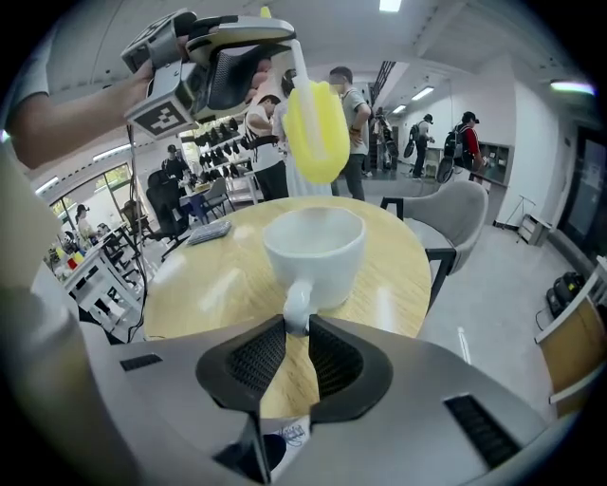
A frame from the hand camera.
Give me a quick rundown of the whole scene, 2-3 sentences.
A gripper is at the handle of a white mug on a round wooden table, while a second hand-held gripper above it has a yellow sponge-like piece. There's a grey chair by the table. Behind it is a bright indoor workspace with several people standing around, desks and more chairs.
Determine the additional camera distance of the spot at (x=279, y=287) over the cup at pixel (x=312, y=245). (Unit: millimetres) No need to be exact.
33
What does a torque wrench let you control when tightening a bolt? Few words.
The tightening torque applied
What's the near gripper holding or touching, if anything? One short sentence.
Its black fingers are on the handle of a white mug.
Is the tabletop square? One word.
No
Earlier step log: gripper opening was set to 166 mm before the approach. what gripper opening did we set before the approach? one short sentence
The gripper opening was set to 166 mm.
